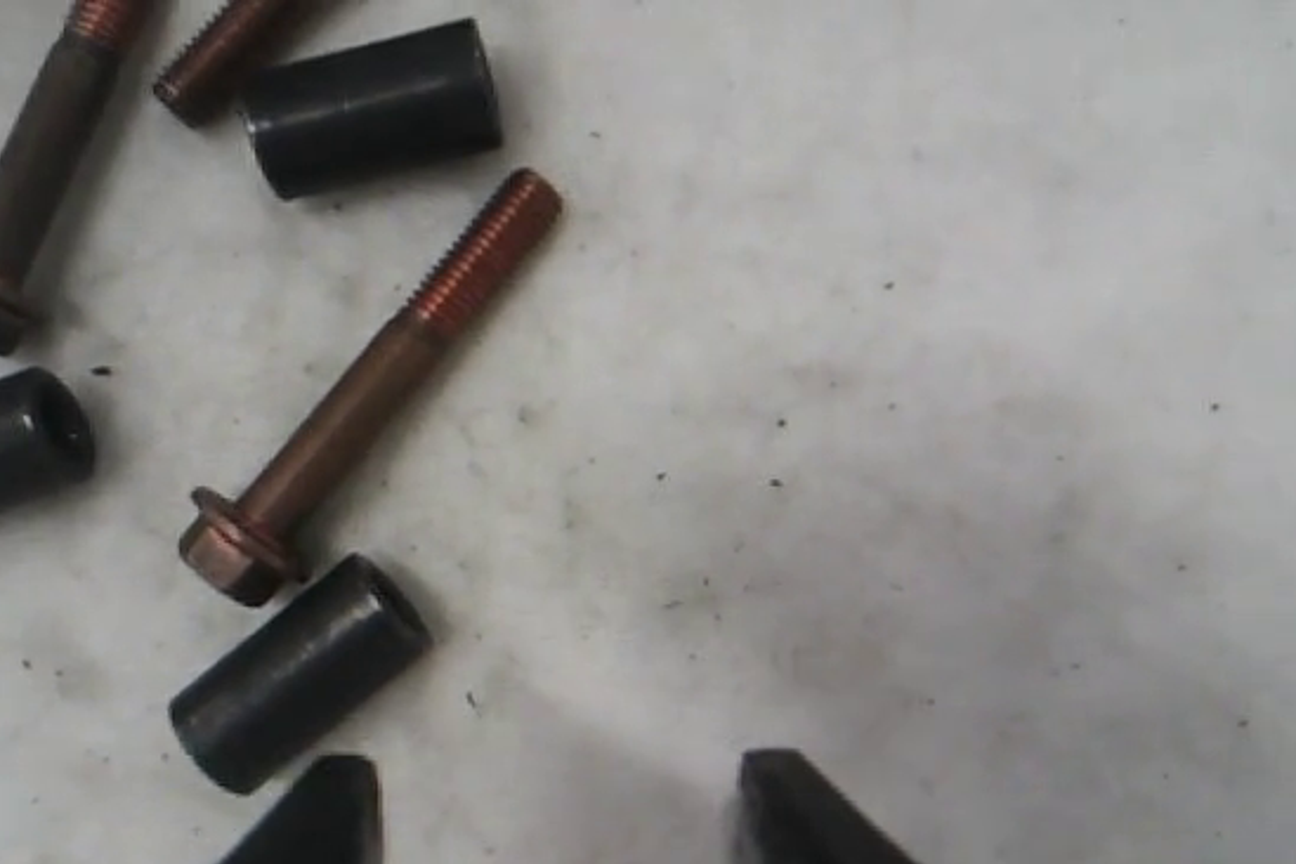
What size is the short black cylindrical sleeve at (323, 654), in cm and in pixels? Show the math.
Actual size ≈ 3.7 cm
Edge pixels: (194, 759), (402, 591)
Size in the image = sqrt((402 - 194)^2 + (759 - 591)^2) = 267 px
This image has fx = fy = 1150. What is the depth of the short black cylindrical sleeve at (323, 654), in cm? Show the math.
Depth = focal length * actual size / size in the image = 1150 * 3.7 / 267 = 15.9 cm
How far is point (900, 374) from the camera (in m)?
0.171
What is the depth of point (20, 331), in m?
0.172
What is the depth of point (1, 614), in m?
0.178
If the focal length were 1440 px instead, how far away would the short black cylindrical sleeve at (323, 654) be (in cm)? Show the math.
Depth = focal length * actual size / size in the image = 1440 * 3.7 / 267 = 20.0 cm
